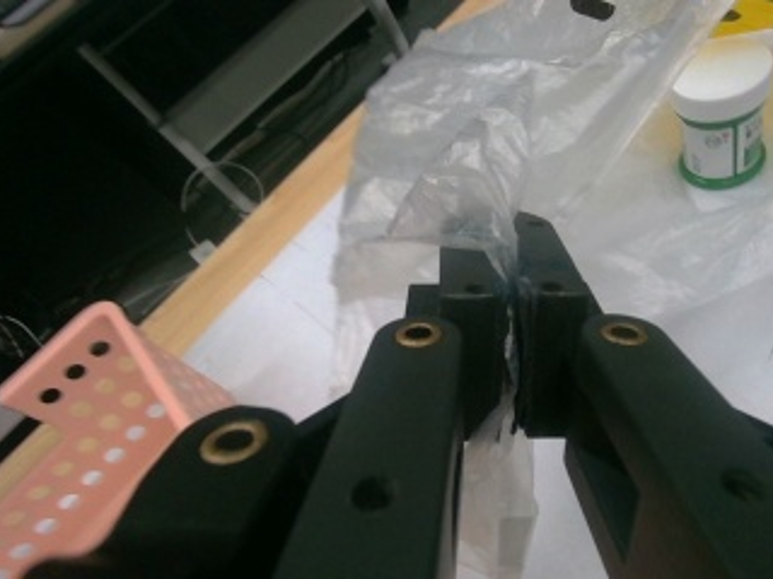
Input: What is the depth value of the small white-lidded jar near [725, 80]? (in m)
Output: 0.215 m
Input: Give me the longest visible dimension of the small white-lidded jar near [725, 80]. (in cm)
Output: 6.4 cm
